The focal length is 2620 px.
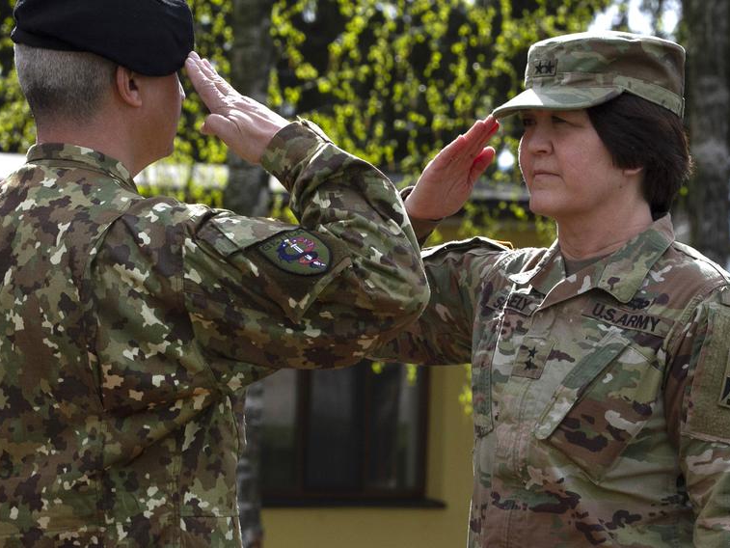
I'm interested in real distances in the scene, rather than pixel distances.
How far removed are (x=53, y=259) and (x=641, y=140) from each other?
171 cm

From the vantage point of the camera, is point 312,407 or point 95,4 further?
point 312,407

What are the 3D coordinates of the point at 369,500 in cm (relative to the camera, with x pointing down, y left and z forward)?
(185, -4, 2144)

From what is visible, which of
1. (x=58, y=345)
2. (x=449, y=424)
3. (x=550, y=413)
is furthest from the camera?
(x=449, y=424)

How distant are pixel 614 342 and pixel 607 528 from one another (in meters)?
0.41

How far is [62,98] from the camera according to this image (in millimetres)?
4648

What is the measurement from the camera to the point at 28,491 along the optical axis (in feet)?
14.5

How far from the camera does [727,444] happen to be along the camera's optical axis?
5139mm

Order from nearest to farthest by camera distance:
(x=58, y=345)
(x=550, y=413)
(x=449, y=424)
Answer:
(x=58, y=345), (x=550, y=413), (x=449, y=424)

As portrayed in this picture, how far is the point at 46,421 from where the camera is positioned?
442 cm

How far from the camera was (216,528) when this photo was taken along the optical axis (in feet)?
14.8

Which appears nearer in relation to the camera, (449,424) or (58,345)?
(58,345)

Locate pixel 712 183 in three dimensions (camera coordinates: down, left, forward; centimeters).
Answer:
(-57, -220, 1665)

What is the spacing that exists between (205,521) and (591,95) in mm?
1624

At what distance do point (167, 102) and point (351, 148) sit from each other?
14.0 metres

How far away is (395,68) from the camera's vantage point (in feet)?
68.3

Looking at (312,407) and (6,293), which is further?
(312,407)

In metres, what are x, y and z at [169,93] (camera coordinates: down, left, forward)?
(-0.33, 0.36, 4.77)

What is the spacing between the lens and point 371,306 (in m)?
4.42

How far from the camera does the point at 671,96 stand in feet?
19.0

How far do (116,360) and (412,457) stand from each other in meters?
17.5

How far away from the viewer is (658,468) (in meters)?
5.32

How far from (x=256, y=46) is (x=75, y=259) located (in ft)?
38.6
